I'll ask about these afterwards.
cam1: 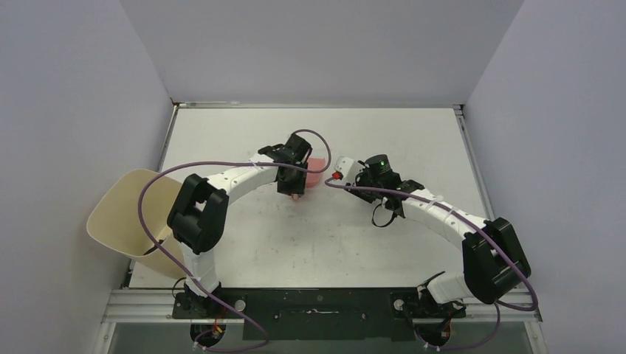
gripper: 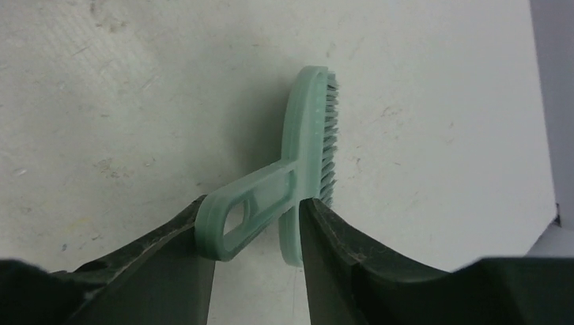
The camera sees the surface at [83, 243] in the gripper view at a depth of 191mm.
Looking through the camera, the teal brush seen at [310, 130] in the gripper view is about 194mm away.
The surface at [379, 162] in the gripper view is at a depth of 311mm.
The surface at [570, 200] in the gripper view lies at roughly 535mm from the camera.
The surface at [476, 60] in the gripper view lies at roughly 360mm from the camera.
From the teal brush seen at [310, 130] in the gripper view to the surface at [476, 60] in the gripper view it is 260mm.
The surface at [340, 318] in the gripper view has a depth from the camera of 72mm.
